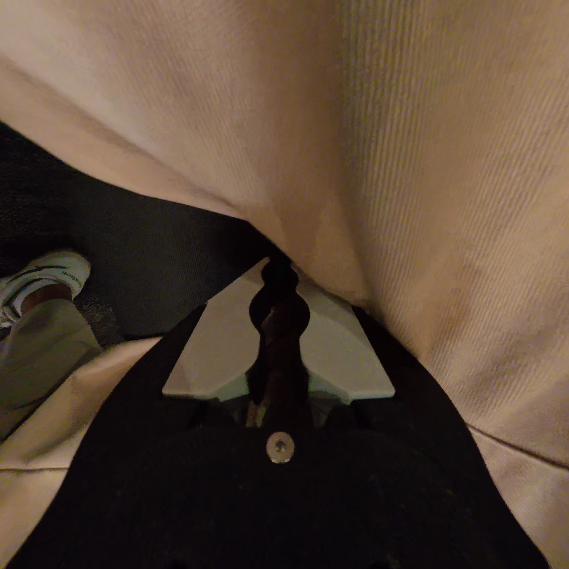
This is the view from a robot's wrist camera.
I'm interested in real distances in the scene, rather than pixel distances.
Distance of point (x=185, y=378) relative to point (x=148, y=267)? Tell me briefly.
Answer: That's roughly 7.6 in.
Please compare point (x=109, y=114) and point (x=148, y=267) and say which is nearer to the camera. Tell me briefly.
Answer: Point (x=109, y=114) is nearer the lens.
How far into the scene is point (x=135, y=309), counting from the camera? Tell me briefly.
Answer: Maybe 10.0 in.
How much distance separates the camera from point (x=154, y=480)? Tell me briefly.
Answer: Roughly 1.8 in.
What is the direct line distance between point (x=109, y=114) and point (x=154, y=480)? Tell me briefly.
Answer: roughly 4.1 in
